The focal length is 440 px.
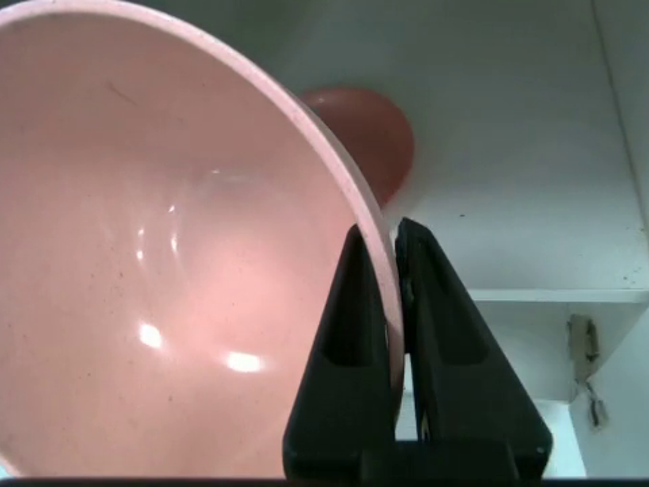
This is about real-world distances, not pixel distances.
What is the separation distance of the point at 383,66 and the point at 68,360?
1.126ft

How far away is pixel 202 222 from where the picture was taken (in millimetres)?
163

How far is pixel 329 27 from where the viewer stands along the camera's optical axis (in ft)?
1.480

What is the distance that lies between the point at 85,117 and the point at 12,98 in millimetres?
18

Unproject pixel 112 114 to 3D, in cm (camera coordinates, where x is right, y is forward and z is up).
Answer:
(-6.4, 14.0, 4.0)

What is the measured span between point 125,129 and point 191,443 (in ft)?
0.352

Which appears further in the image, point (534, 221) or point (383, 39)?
point (383, 39)

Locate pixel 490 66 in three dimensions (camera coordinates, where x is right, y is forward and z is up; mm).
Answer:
(139, 356, 147)

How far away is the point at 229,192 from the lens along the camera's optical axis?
0.156m

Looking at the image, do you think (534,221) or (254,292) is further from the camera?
(534,221)

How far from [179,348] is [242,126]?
0.289 ft

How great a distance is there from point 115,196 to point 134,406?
75 mm

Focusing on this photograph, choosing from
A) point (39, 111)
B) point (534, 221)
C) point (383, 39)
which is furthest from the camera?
point (383, 39)

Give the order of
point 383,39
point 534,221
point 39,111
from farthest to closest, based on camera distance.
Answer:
point 383,39, point 534,221, point 39,111

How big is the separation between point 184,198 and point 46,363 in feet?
0.238

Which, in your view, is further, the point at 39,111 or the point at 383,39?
the point at 383,39

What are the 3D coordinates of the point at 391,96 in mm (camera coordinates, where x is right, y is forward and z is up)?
(59, 377, 127)

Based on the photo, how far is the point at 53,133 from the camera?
0.142 metres

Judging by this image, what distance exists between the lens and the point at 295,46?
45.4 centimetres

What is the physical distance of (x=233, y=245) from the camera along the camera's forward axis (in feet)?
0.526

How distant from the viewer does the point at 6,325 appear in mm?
154

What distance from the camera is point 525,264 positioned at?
0.271 m

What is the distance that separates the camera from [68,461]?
150 millimetres
